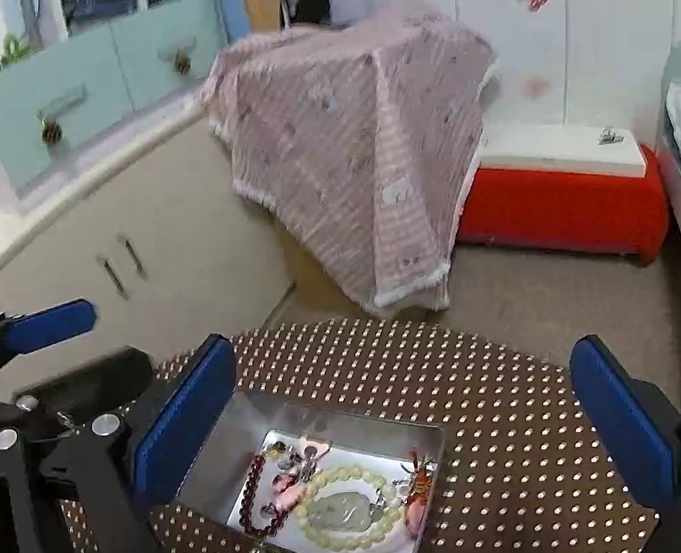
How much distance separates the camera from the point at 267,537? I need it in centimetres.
It's about 24.4 cm away.
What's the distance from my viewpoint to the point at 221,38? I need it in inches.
About 40.3 in from the camera.
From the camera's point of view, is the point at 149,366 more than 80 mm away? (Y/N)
Y
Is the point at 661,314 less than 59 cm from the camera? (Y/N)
N
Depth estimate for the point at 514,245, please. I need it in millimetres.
It's 1360 mm away.
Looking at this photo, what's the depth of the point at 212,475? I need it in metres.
0.245 m from the camera.
